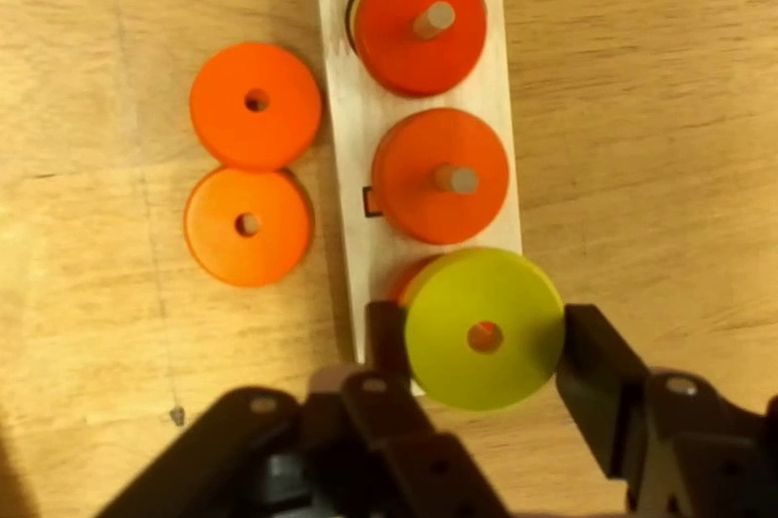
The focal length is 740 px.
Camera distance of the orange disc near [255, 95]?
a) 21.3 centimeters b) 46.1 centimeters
a
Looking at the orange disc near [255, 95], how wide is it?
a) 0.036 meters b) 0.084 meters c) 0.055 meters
a
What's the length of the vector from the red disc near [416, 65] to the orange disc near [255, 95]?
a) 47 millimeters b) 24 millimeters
a
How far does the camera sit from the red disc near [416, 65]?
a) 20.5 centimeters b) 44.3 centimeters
a
